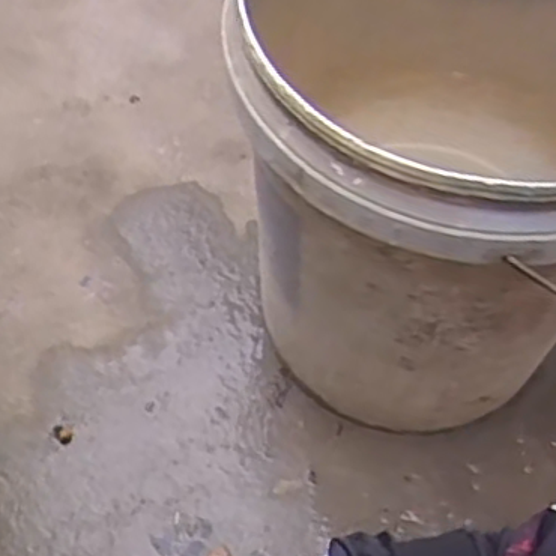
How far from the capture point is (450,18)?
27.59 inches

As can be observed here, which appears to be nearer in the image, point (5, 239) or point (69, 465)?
point (69, 465)

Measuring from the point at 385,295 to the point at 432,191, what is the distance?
12.2cm

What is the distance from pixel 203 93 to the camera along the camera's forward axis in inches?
36.90

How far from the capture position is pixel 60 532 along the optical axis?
0.678 metres

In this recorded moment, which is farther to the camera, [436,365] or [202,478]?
[202,478]

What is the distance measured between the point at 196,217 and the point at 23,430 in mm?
266

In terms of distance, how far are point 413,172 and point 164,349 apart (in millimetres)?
406

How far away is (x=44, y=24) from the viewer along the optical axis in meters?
0.962

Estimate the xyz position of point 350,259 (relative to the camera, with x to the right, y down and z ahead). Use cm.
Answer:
(4.6, -1.2, 54.0)

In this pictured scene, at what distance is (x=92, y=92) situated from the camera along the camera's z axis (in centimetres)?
94.4

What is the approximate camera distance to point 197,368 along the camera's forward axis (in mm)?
776

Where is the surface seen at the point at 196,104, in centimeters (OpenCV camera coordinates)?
(-8.8, -18.6, 93.3)

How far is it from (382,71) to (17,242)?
38.5 cm

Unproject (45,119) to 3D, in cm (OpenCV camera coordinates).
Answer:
(-24.7, -16.8, 92.2)

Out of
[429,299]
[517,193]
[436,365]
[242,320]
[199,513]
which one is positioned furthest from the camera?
[242,320]

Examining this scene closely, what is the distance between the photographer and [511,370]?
65.5 cm

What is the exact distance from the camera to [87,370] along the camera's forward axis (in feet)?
2.512

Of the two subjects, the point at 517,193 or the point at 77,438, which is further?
the point at 77,438

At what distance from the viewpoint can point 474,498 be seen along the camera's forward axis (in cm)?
71.2

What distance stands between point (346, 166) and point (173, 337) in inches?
14.73

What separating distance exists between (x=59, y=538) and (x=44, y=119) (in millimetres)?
456

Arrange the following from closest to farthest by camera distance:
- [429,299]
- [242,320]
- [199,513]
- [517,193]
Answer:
[517,193] < [429,299] < [199,513] < [242,320]
